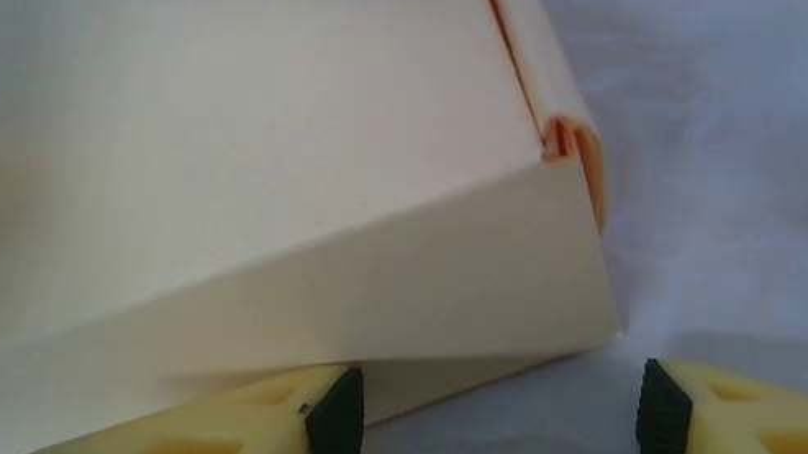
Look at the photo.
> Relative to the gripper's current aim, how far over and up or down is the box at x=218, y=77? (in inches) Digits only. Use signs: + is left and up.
[+1.5, +1.7]
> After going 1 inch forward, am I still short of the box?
nope
